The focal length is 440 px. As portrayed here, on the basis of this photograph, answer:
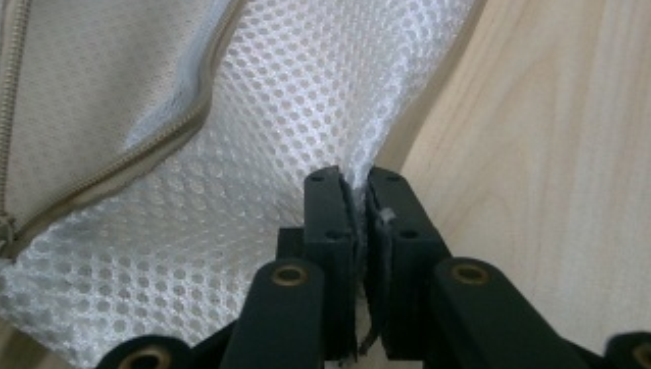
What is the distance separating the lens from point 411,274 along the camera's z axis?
0.074 meters

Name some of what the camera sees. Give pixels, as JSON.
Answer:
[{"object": "white mesh laundry bag", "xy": [221, 82]}]

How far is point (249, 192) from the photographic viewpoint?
0.096 metres

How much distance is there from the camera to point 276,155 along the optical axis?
99 millimetres

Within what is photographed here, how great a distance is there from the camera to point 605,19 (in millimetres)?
129

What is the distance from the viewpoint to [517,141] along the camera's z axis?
0.120 m

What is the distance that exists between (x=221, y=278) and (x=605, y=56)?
0.121 metres

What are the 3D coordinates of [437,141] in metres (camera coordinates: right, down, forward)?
(0.030, -0.011, 0.118)

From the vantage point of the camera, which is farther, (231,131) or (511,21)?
(511,21)

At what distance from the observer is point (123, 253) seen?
90 mm

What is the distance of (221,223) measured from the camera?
94 mm

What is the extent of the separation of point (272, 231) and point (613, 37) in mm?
113

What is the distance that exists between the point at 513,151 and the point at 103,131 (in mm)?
103

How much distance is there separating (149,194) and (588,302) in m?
0.106

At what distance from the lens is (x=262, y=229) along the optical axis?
0.095m

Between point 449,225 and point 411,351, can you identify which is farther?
point 449,225

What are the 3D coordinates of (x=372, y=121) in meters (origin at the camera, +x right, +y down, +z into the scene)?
(0.010, -0.014, 0.098)
